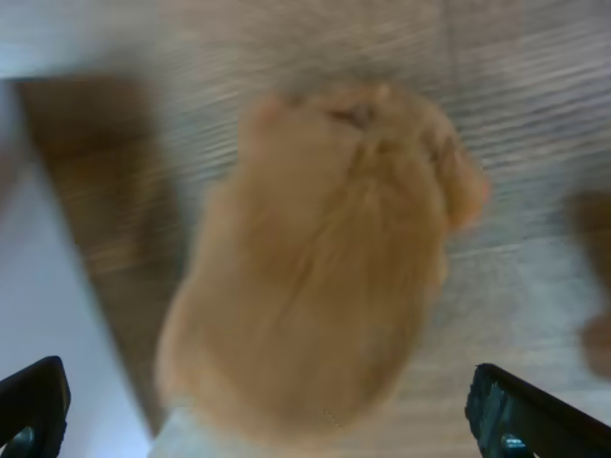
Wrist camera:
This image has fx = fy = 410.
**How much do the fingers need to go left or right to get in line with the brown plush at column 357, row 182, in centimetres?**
2.8 centimetres right or so.

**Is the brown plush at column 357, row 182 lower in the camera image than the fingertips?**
No.

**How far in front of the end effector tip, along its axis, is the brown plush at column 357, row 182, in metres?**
0.065 metres forward.

